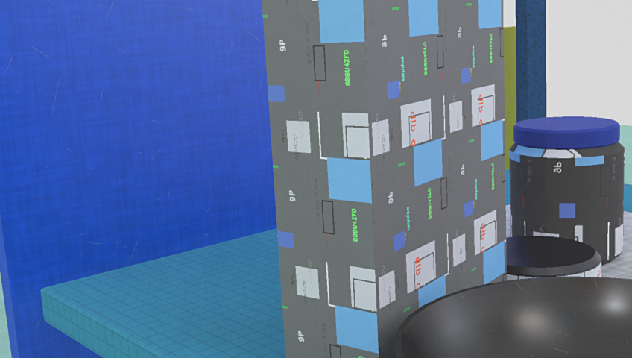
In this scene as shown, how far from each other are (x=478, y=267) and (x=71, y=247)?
1.249 ft

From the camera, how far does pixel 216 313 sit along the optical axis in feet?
1.93

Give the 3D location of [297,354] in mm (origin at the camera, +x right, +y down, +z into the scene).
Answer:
(-10, 96, 459)

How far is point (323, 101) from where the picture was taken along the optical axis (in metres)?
0.41

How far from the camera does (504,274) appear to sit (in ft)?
1.77

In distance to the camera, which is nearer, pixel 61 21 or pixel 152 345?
pixel 152 345

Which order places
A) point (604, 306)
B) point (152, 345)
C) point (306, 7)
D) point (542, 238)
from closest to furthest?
point (306, 7) < point (604, 306) < point (152, 345) < point (542, 238)

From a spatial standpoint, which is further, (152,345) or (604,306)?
(152,345)

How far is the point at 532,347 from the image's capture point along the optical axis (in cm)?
45.5

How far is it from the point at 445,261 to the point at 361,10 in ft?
0.52

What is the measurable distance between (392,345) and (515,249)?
0.18 meters

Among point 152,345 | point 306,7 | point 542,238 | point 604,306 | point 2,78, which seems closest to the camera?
point 306,7

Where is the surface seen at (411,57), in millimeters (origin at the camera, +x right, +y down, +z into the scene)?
(49, -62, 428)

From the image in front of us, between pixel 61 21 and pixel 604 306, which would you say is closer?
pixel 604 306

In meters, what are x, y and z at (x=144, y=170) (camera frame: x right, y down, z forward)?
(-0.157, -0.008, 0.765)

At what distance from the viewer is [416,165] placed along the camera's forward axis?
0.44m

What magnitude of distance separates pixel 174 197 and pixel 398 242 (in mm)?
398

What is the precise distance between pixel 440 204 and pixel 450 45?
0.287ft

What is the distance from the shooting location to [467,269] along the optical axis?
49.7 cm

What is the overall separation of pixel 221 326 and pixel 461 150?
8.08 inches

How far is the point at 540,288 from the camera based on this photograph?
18.47 inches

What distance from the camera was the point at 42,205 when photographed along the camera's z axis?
70.8cm

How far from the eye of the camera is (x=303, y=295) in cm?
44.8
